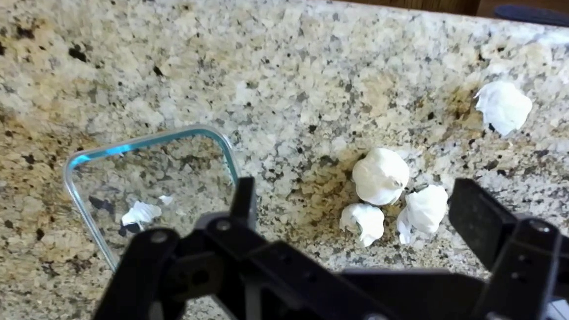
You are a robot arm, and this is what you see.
Input: Camera distance of the spot at (360, 64)? Reply in plain English.
Output: I'd say 363 mm.
Input: Tell which is farther away: the spot at (258, 287) or the spot at (167, 105). Reply in plain English.
Output: The more distant is the spot at (167, 105).
Input: depth from camera for the spot at (10, 157)
Reply in plain English.
Output: Roughly 399 mm from the viewpoint.
Input: For this image, determine the depth of the smaller bulb at (362, 223). Reply in plain English.
Output: That's 391 mm.
